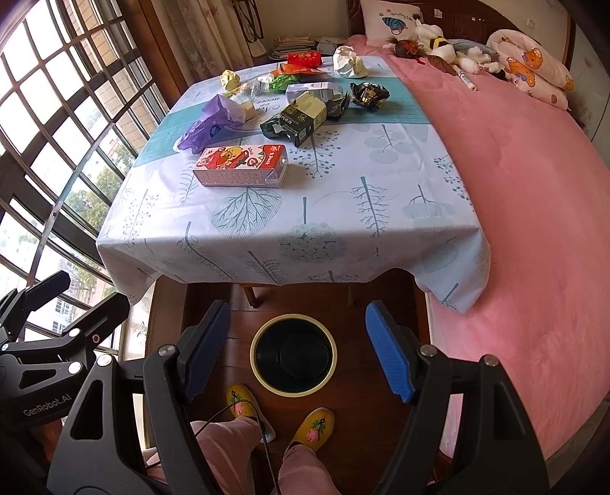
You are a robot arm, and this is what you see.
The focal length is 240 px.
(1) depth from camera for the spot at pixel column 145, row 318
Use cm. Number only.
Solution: 61.7
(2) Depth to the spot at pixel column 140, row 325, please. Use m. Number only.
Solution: 0.607
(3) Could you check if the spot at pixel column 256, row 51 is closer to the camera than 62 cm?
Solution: No.
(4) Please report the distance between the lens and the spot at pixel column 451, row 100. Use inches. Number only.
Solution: 24.1
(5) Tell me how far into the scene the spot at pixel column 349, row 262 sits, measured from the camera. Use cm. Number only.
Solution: 32.6
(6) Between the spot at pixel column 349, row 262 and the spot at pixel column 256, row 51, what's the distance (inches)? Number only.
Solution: 51.6
